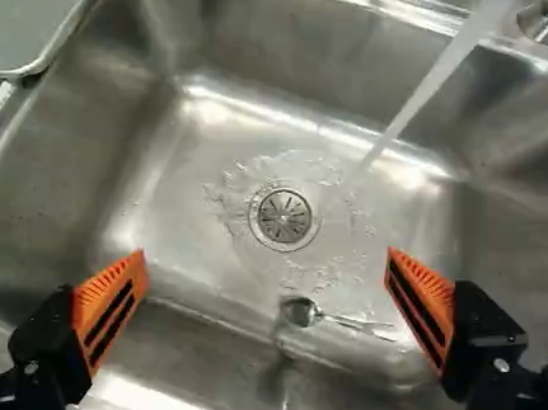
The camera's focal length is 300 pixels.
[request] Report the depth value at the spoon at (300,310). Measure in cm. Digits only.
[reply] 46.3
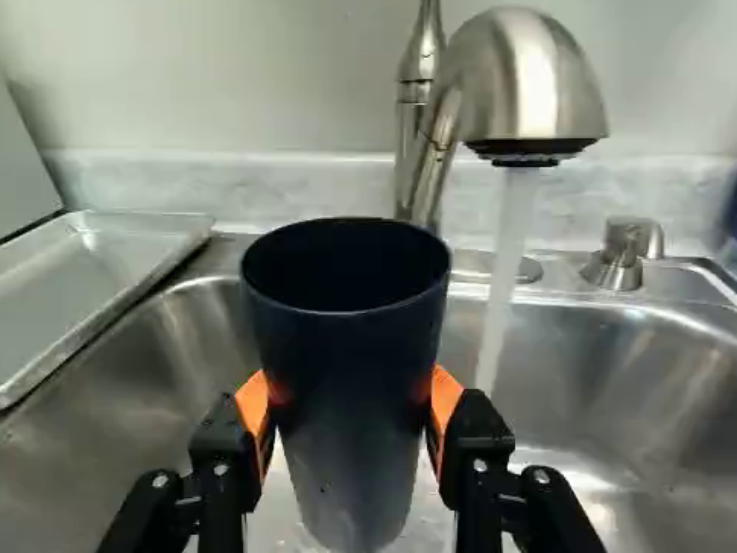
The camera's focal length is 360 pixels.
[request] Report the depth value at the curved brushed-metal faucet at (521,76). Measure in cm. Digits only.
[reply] 14.1
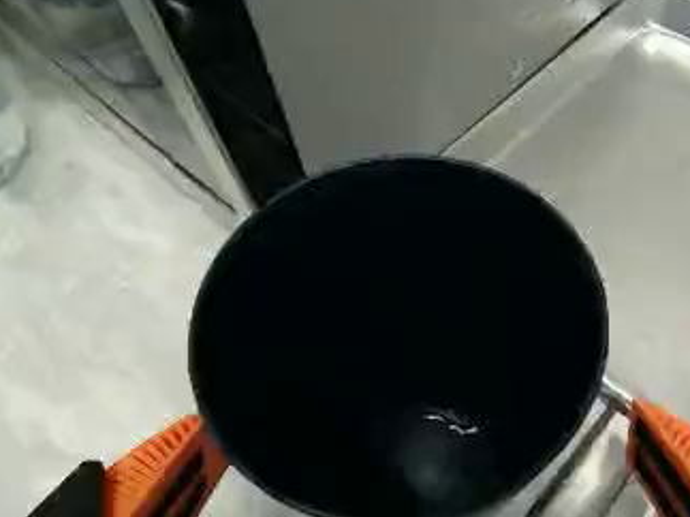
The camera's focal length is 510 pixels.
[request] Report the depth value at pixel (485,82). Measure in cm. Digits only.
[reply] 31.4
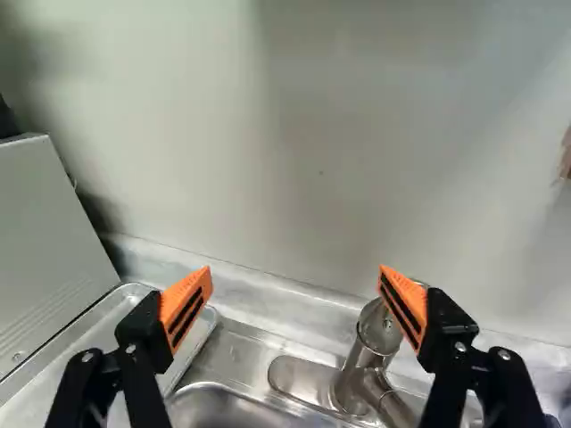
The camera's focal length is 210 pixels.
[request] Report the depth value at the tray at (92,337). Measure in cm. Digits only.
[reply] 37.5
